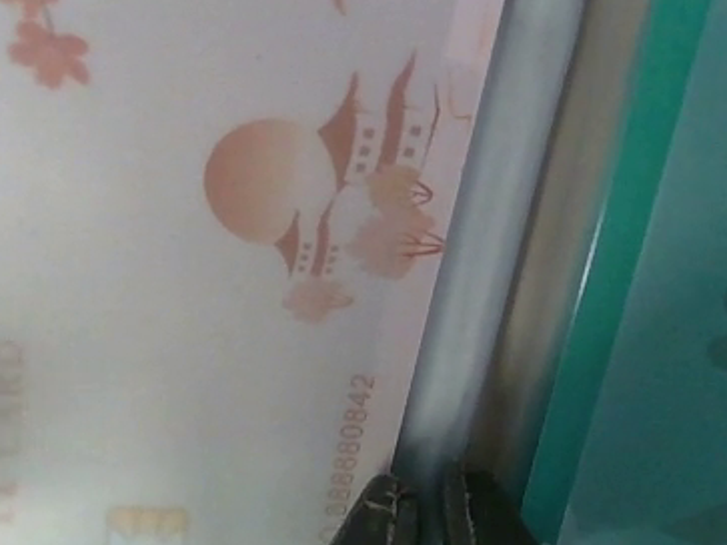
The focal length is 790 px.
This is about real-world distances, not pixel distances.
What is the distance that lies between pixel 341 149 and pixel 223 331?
23mm

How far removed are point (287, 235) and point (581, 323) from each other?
0.031 metres

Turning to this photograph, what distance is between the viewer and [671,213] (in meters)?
0.070

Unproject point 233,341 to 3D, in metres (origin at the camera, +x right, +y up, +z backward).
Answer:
(-0.013, -0.007, -0.082)

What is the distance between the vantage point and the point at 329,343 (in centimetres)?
8.3

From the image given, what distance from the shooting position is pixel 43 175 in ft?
0.242

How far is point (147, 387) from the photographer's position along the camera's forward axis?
0.084 metres

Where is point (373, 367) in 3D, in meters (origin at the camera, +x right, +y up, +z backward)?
(0.001, -0.010, -0.085)

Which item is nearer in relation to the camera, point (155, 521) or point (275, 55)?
point (275, 55)

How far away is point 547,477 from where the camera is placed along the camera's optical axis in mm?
85

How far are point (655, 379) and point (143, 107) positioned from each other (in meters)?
0.055

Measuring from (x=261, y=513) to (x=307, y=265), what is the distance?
3.2 centimetres

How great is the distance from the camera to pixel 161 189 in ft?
0.247

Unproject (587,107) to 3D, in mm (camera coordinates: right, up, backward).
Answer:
(22, 16, -75)

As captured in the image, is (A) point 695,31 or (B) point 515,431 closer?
(A) point 695,31

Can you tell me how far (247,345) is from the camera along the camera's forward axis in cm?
8.3

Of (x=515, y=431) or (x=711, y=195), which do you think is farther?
(x=515, y=431)

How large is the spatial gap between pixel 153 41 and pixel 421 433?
5.0 centimetres

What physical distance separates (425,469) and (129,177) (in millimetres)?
46

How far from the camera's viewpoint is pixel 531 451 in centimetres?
8.7

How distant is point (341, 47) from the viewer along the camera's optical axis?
0.071m
